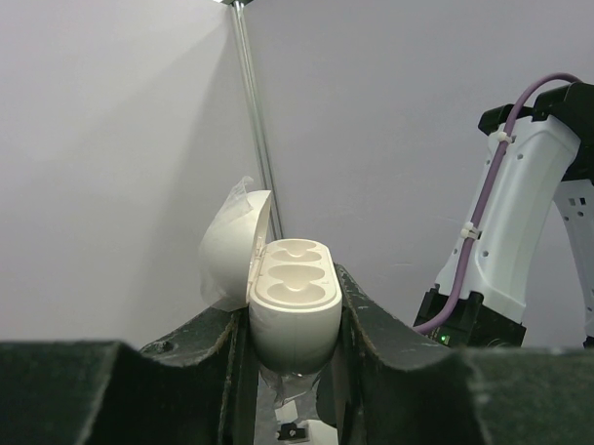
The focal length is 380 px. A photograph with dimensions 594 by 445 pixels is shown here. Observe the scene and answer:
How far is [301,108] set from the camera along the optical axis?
1000 millimetres

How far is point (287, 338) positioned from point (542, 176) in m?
0.330

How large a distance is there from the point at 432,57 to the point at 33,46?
74.9 cm

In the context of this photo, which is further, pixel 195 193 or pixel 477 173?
pixel 195 193

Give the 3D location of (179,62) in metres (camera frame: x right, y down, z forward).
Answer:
(-0.279, -0.380, 0.914)

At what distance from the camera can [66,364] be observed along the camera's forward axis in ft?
0.109

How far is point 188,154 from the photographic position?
911 millimetres

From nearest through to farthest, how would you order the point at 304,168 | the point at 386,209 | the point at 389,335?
the point at 389,335 → the point at 386,209 → the point at 304,168

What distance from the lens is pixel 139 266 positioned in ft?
2.596

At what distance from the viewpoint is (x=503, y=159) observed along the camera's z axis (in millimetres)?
341

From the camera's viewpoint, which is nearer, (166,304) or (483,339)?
(483,339)

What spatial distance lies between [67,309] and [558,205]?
0.762 metres

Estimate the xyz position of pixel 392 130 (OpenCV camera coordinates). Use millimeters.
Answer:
(216, -208, 862)

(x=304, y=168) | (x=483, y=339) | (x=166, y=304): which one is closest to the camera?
(x=483, y=339)

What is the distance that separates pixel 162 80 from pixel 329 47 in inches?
15.76

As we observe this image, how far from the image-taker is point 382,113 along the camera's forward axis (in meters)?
0.869

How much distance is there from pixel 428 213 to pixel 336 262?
0.280 m

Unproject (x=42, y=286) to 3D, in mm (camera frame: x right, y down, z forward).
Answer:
(-436, 110, 652)

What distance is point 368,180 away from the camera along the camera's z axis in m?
0.918

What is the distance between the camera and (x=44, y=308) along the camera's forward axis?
25.66 inches

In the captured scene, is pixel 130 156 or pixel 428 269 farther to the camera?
pixel 428 269

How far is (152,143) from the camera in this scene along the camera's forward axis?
0.839 m
